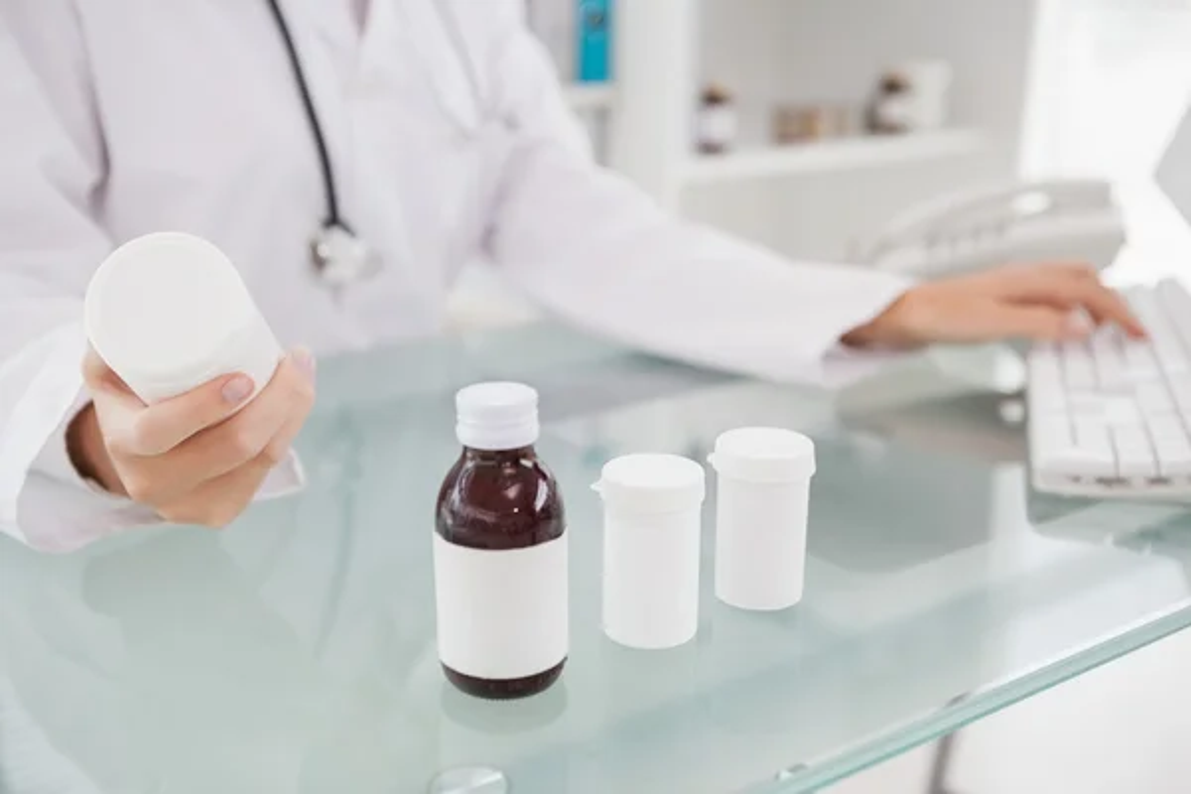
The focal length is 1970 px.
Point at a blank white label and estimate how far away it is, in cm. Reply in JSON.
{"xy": [501, 608], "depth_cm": 69.5}
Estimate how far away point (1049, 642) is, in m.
0.75
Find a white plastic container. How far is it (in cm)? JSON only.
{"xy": [175, 318], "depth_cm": 68.8}
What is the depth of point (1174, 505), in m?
0.87
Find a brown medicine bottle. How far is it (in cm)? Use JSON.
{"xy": [499, 550], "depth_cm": 69.2}
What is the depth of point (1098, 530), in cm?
84.8
